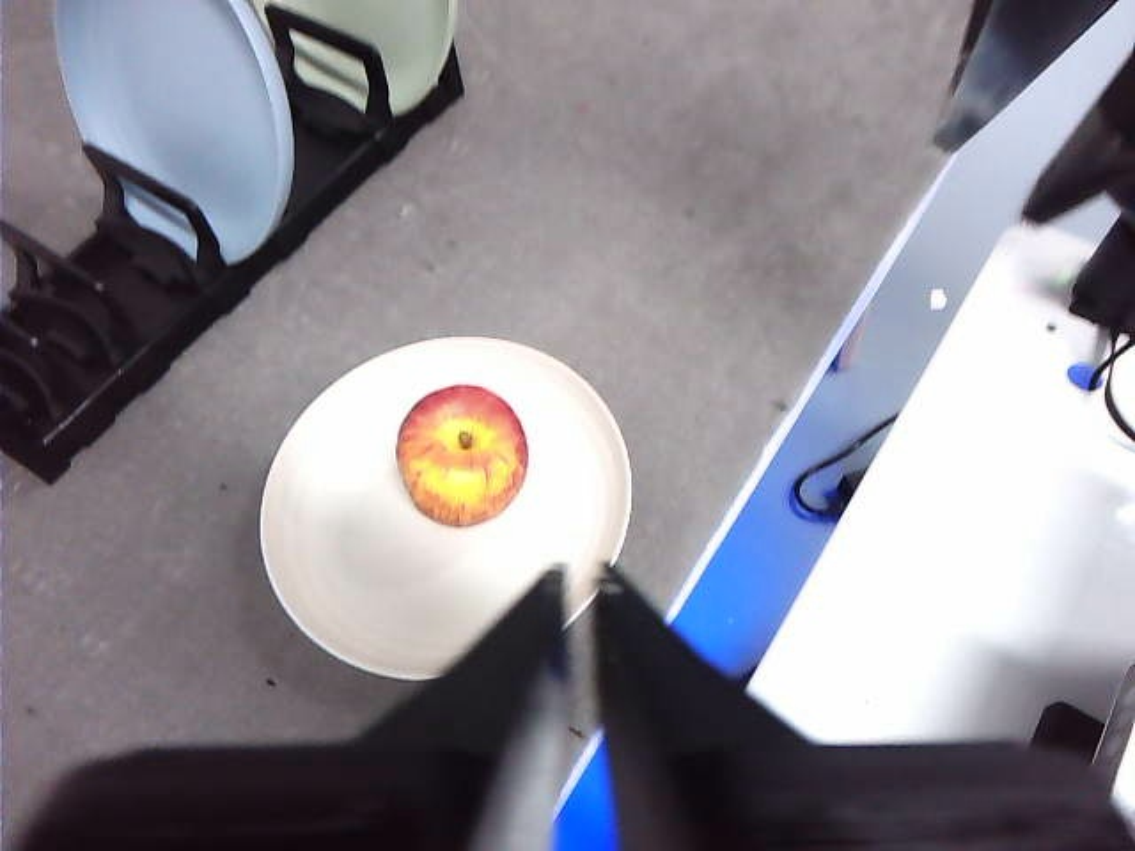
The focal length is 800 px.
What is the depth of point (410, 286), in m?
0.544
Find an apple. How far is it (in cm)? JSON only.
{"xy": [463, 444], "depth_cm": 43.8}
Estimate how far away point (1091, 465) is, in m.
0.451
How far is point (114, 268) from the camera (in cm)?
54.9
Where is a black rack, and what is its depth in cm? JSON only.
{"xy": [96, 320], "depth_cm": 51.2}
